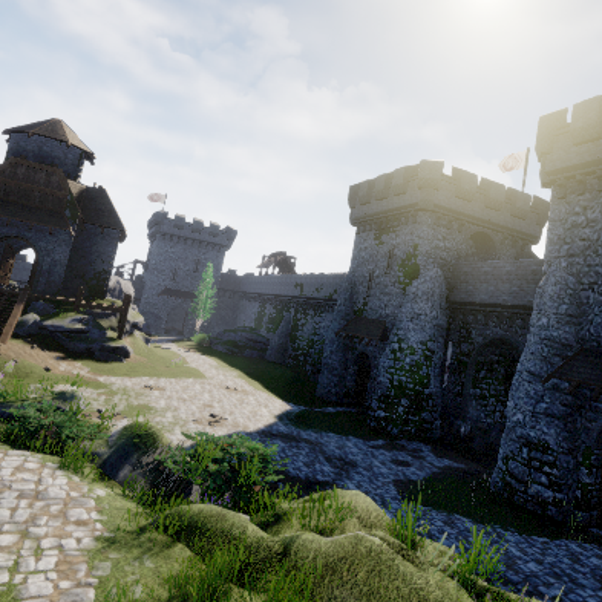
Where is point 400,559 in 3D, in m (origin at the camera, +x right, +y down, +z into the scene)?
(1.48, 3.67, 7.26)

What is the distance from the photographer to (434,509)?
17.7 m

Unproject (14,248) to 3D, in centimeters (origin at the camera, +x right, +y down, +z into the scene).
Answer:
(-2460, -489, 4700)

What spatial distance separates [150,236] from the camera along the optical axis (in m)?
79.7

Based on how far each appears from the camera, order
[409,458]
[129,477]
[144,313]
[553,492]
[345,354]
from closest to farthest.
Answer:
[129,477] → [553,492] → [409,458] → [345,354] → [144,313]

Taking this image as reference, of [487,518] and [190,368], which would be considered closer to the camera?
[487,518]

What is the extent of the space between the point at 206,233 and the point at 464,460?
58.1 meters

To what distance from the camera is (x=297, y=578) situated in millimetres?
6839

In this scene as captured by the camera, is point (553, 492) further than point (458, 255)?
No

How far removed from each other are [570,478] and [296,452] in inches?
434

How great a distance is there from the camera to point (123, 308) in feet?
122

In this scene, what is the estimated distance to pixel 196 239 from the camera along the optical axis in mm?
75659

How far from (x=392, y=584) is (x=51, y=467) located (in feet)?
22.7

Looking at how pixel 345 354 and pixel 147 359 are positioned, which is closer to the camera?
pixel 345 354

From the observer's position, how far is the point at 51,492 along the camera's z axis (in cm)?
930

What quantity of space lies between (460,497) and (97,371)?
23469 millimetres

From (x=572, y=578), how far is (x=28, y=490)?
13545mm

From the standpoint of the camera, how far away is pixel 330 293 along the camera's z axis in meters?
48.5

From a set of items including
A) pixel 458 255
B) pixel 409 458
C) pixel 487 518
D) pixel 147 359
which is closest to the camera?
pixel 487 518

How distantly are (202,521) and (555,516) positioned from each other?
1566cm

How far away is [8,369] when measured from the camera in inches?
1099

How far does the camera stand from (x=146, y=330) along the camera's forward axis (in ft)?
209

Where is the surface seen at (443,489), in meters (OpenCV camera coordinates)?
(5.92, 7.62, 20.17)
